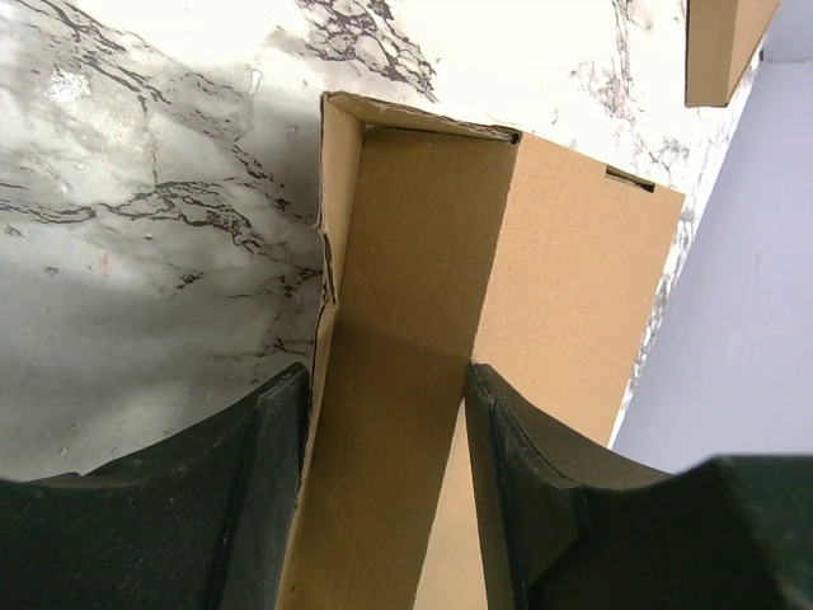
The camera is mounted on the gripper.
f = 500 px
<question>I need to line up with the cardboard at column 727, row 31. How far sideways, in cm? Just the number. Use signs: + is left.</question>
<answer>-24.2</answer>
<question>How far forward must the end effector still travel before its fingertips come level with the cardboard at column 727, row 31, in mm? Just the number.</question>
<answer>307</answer>
